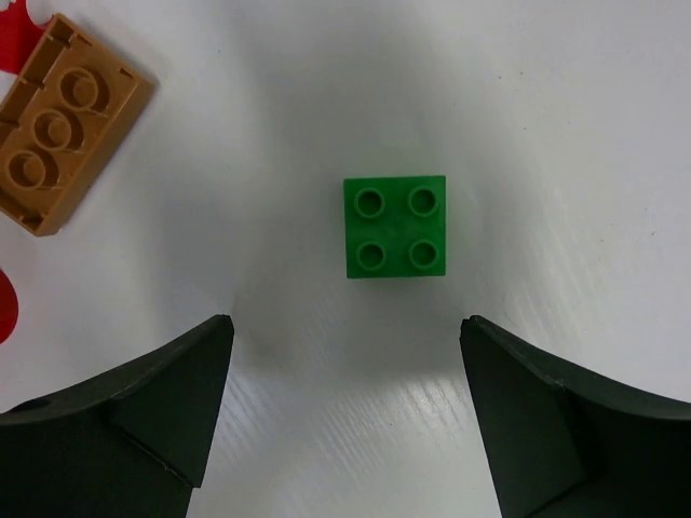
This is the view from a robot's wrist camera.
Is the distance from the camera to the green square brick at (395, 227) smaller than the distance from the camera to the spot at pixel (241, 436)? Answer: yes
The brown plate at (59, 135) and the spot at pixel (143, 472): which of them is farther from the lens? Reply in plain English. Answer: The brown plate at (59, 135) is the more distant one.
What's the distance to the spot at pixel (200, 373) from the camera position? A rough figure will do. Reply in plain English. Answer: It's 5 in away.
